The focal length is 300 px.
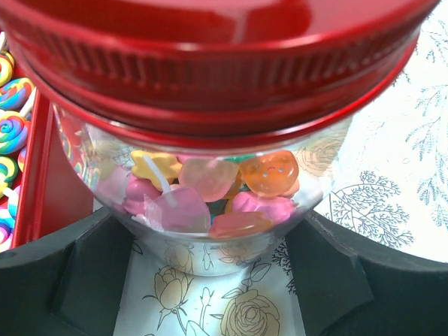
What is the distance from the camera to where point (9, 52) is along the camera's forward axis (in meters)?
0.178

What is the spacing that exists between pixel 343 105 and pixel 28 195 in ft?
0.315

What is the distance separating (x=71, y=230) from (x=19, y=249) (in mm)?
18

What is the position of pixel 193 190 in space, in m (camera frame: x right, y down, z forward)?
(-0.007, 0.005, 0.066)

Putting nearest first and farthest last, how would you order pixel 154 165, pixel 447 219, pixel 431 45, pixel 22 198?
1. pixel 154 165
2. pixel 22 198
3. pixel 447 219
4. pixel 431 45

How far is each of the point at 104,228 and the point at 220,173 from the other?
62 millimetres

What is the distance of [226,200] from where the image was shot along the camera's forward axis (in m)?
0.069

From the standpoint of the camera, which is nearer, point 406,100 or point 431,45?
point 406,100

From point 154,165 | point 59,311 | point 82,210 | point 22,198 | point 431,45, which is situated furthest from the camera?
point 431,45

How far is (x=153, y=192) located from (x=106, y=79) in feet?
0.098

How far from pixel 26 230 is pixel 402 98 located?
0.714ft

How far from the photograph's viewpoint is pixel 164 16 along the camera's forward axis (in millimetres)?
40

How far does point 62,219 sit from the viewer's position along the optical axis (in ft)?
0.367

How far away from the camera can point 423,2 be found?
4.3cm

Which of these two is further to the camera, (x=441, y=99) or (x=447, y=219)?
(x=441, y=99)

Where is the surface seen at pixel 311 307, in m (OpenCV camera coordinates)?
(0.009, 0.014, 0.030)

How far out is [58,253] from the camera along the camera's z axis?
3.01 inches

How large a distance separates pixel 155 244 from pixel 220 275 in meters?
0.064

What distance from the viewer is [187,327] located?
0.088 meters

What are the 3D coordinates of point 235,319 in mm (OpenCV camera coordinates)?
(2, 31, 61)

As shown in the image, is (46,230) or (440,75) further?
(440,75)

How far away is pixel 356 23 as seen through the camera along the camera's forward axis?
41 mm

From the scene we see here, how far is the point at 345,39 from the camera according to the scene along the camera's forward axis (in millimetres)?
41
